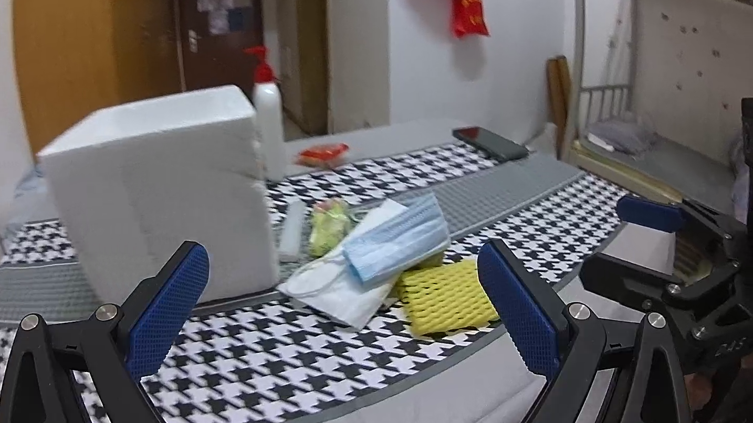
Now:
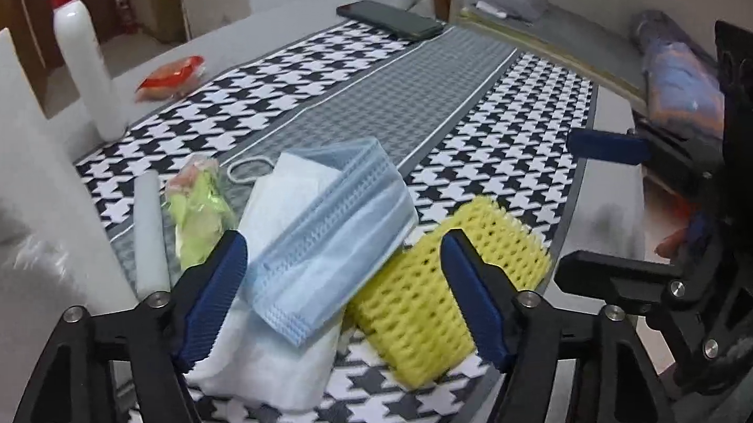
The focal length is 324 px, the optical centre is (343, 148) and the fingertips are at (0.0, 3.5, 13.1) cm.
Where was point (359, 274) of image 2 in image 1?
[409, 256]
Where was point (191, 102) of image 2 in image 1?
[335, 173]
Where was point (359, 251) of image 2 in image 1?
[411, 245]
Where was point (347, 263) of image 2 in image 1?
[403, 248]
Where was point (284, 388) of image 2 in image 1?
[346, 308]
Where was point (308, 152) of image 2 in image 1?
[400, 202]
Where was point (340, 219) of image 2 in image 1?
[406, 228]
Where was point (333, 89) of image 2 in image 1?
[433, 184]
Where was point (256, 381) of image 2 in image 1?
[330, 300]
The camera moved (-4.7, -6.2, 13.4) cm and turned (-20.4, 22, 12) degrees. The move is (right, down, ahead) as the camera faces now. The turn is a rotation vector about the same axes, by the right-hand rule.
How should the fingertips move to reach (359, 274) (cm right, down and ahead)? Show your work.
Match in image 1: (409, 256)
Lens distortion: small
With the camera's turn undone = (409, 256) rotated by (20.4, -22, -12) degrees = (291, 134)
Shift in y = 134 - 274 = -140 px
Pixels from centre = 134 - 148 = -14 px
Depth = (focal length * move down - pixels from centre * move ahead) / shift = (324 * (-6.2) - (-14) * 13.4) / (-140) = (-2008.8 - (-187.6)) / (-140) = -1821.2 / (-140) = 13.0 cm
Right of the camera ≈ 0.7 cm
Down from the camera ≈ 5.3 cm
From the fingertips = (right, down, depth) - fingertips = (0.7, 5.3, 13.0) - (0.0, 3.5, 13.1) = (0.7, 1.8, -0.1) cm
Between the fingers? maybe
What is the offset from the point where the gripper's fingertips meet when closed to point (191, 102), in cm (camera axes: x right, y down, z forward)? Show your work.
Match in image 1: (335, 173)
Lens distortion: too large to triangulate
Estimated depth ≈ 31.2 cm
Right of the camera ≈ -15.9 cm
Down from the camera ≈ -4.8 cm
From the fingertips = (right, down, depth) - fingertips = (-15.9, -4.8, 31.2) - (0.0, 3.5, 13.1) = (-15.9, -8.3, 18.1) cm
Between the fingers? no
